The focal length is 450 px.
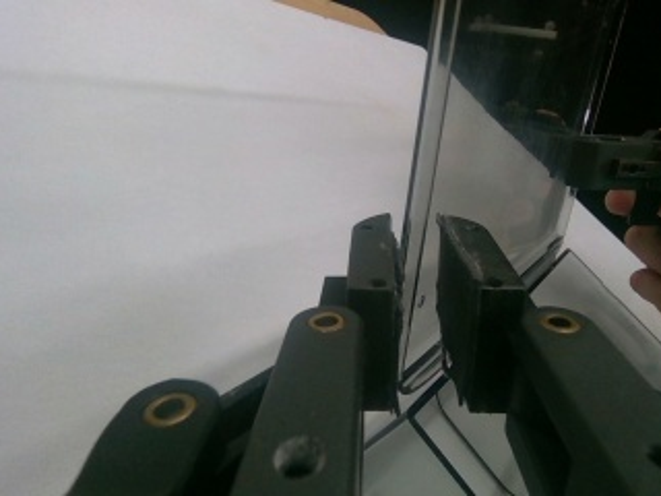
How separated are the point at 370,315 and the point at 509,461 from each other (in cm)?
12.8

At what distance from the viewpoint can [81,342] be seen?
0.124m

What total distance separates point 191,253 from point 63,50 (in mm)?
119

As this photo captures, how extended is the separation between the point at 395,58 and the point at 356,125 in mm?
197

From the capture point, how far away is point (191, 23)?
0.287m

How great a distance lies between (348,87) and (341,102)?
3.0 cm

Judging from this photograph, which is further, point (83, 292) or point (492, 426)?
point (492, 426)

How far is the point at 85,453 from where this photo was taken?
0.350 ft

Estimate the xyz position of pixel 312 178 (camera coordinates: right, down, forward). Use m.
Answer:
(-0.009, -0.037, 0.243)

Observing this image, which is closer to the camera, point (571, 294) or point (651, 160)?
point (651, 160)

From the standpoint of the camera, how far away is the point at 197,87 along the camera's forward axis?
242 millimetres

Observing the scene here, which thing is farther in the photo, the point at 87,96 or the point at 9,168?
the point at 87,96

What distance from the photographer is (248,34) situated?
32.2 cm

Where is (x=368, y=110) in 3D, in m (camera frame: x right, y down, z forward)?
(0.030, -0.106, 0.343)

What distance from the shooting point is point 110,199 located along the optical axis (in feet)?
0.532

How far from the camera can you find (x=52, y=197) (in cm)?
15.0

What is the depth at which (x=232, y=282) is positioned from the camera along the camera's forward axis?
16.4cm

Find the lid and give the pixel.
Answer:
(509,156)
